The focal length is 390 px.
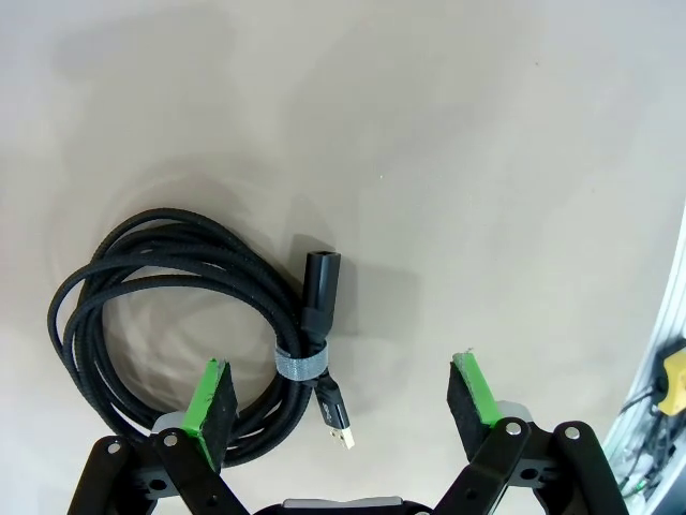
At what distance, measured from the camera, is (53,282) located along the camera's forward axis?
15.4 cm

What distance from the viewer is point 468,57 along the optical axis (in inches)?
5.35

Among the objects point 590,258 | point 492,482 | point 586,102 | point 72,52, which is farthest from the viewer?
point 590,258

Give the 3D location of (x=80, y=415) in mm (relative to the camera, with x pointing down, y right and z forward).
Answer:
(90, -155, 182)

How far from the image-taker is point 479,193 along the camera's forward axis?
156 millimetres

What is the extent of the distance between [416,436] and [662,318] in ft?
1.374

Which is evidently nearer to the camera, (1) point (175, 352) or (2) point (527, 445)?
(2) point (527, 445)

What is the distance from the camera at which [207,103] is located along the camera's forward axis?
0.136 metres

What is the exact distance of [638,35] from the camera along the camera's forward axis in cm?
13.1

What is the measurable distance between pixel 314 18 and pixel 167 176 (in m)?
0.085

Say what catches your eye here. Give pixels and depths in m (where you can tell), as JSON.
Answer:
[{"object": "bench", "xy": [482, 161], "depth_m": 0.151}, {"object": "coiled cable", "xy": [183, 323]}]

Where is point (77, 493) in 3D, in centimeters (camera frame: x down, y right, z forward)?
(5.7, -6.5, 6.8)

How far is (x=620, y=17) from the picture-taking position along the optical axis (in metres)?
0.128

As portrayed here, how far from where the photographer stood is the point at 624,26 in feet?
0.426

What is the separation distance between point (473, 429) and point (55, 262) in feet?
0.623

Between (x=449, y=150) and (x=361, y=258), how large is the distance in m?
0.057

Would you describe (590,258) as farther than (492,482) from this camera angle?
Yes

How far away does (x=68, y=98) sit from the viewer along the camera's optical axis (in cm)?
12.7
